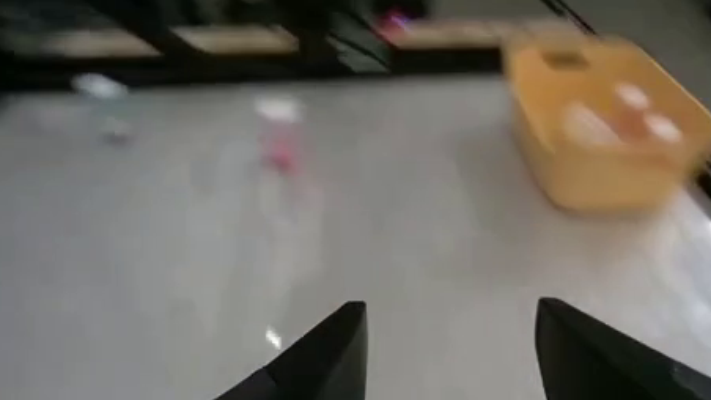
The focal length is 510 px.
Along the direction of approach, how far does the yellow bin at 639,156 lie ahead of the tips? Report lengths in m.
About 0.304 m.
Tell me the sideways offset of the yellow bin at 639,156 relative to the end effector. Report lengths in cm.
Just about 16.6 cm right.
